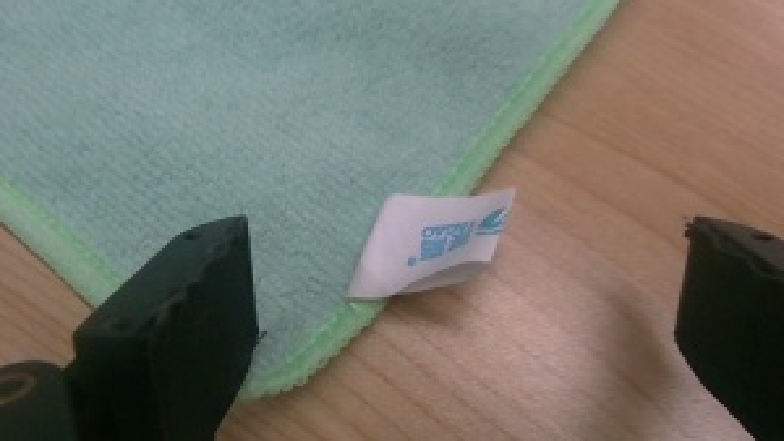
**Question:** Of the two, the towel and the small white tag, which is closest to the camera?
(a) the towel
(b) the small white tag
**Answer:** b

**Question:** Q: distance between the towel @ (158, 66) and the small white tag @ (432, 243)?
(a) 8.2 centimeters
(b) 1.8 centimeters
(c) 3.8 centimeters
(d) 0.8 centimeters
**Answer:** a

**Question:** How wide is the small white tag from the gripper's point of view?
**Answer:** 2.7 centimeters.

